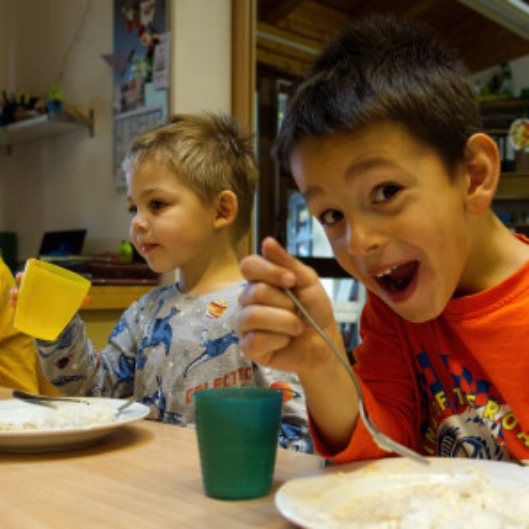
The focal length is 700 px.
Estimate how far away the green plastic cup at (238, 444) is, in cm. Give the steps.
Edge pixels: (238, 387), (238, 501)
Physical span across the line of sight: about 10.7 cm
Span in pixels = 501 - 387 = 114 px
Distance from the camera = focal length * physical span / span in pixels = 700 * 10.7 / 114 = 65.7 cm
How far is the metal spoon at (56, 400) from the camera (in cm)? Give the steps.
Edge pixels: (13, 397), (129, 407)
Physical span across the line of sight: about 18.5 cm
Span in pixels = sqrt((129 - 13)^2 + (407 - 397)^2) = 116 px
Distance from the camera = focal length * physical span / span in pixels = 700 * 18.5 / 116 = 111.6 cm
